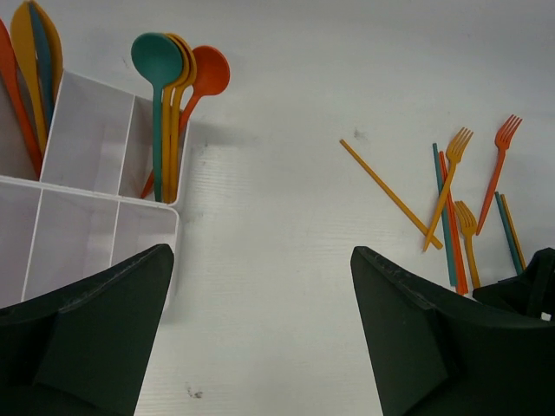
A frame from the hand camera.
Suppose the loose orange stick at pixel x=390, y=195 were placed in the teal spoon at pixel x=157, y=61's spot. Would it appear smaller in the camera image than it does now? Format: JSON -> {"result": "no"}
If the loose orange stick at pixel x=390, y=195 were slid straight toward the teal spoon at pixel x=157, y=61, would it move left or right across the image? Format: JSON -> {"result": "left"}
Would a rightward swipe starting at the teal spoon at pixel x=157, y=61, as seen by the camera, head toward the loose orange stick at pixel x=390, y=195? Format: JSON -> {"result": "yes"}
